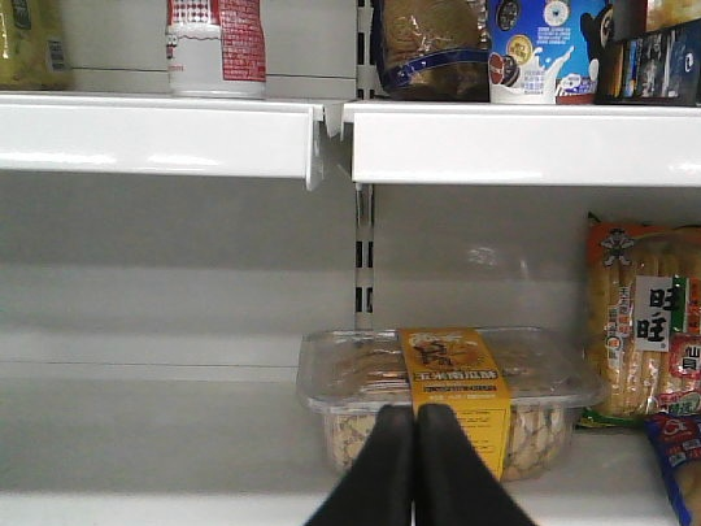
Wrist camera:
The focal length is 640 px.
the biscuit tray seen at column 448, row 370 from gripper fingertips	0.385 m
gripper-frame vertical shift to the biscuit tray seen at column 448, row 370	0.168 m down
